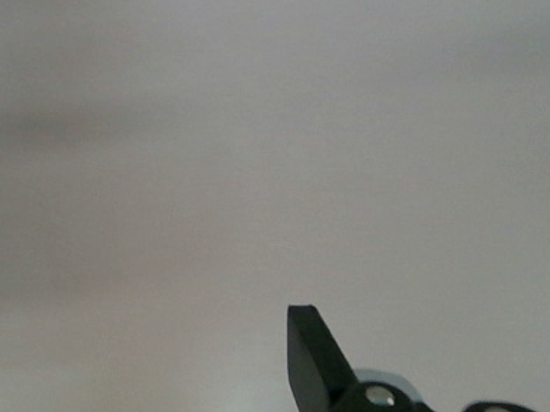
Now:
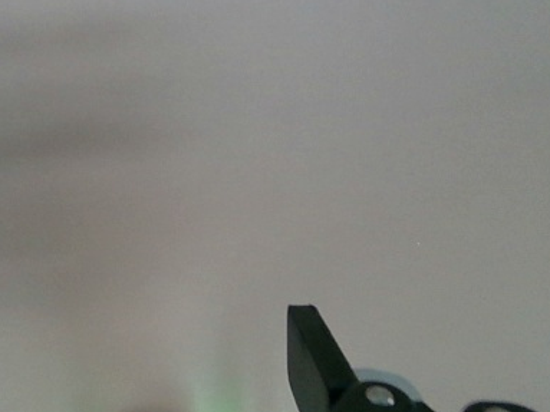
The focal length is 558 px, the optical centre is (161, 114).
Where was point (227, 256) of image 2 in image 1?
[283, 351]
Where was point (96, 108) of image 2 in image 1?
[123, 191]
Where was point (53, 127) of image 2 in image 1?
[69, 215]
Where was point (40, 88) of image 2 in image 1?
[51, 170]
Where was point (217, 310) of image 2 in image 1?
[270, 410]
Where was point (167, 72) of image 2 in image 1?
[211, 145]
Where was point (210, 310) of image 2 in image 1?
[262, 410]
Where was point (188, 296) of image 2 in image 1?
[236, 397]
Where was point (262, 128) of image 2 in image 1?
[328, 205]
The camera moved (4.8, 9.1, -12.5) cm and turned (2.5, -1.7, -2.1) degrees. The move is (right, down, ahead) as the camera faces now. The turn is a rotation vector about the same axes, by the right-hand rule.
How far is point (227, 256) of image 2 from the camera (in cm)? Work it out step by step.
Match in image 1: (283, 351)
Lens distortion: small
Without the rotation = (283, 351) rotated by (-2.5, 1.7, 2.1) degrees = (294, 387)
Parallax in y = 387 - 256 = 131 px
Pixels from centre = 387 - 114 = 273 px
Depth = (focal length * move down - pixels from centre * move ahead) / parallax = (558 * 9.1 - 273 * (-12.5)) / 131 = (5077.8 - (-3412.5)) / 131 = 8490.3 / 131 = 64.8 cm
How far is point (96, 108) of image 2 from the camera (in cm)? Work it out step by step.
Match in image 1: (123, 191)
Lens distortion: small
Without the rotation = (123, 191) rotated by (-2.5, 1.7, 2.1) degrees = (136, 215)
Parallax in y = 215 - 108 = 107 px
Pixels from centre = 215 - 114 = 101 px
Depth = (focal length * move down - pixels from centre * move ahead) / parallax = (558 * 9.1 - 101 * (-12.5)) / 107 = (5077.8 - (-1262.5)) / 107 = 6340.3 / 107 = 59.3 cm
